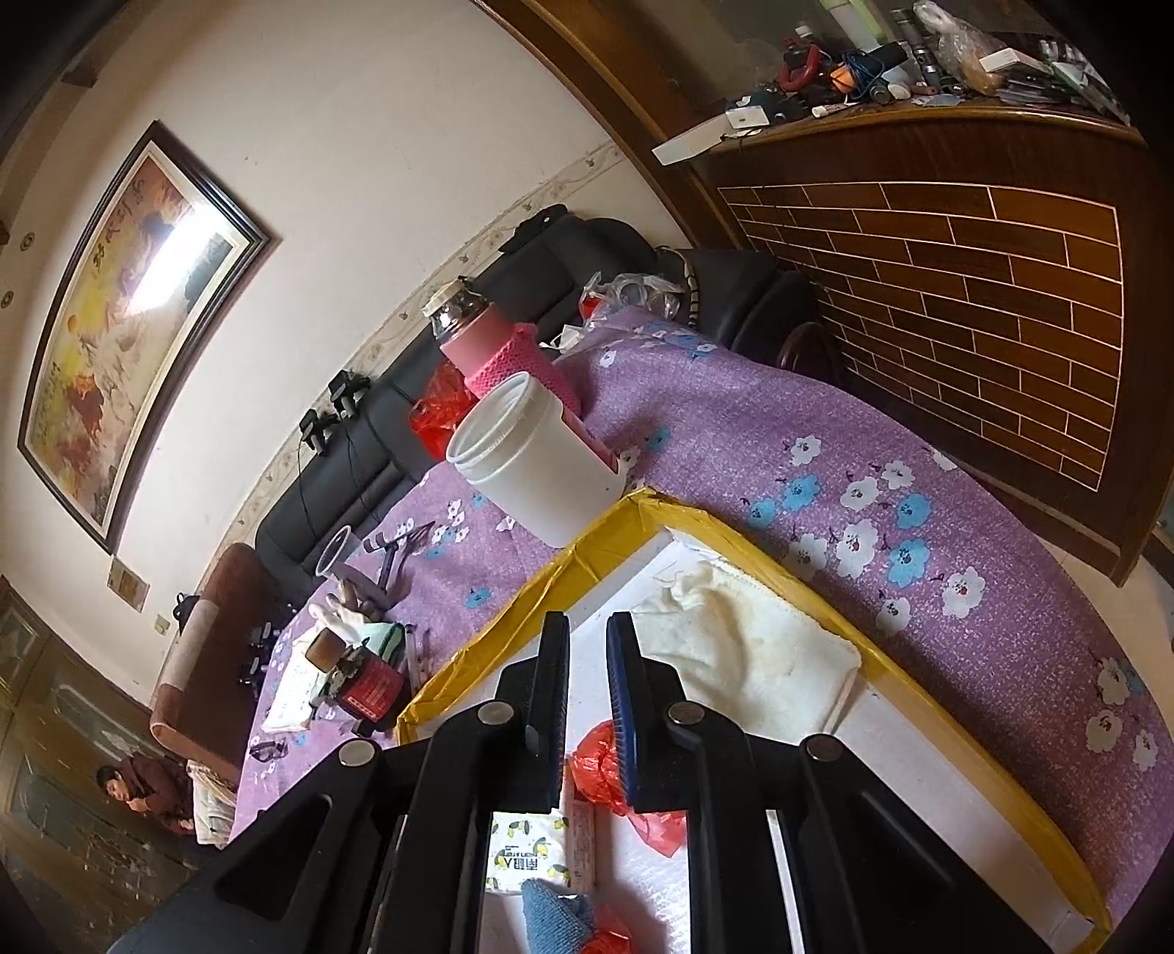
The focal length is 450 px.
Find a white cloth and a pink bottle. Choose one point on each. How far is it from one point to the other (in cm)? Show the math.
White cloth: at (752, 657), depth ≈ 18.9 cm
Pink bottle: at (478, 339), depth ≈ 38.2 cm
Difference in the image plane ≈ 27.9 cm
Depth difference = 38.2 − 18.9 = 19.3 cm
Straight-line distance = √(difference in the image plane² + depth difference²) = √(27.9² + 19.3²) = 33.9 cm
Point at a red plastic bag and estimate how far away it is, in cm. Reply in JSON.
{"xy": [593, 763], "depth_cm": 17.2}
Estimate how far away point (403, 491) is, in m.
1.429
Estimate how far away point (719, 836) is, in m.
0.051
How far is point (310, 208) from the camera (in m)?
1.124
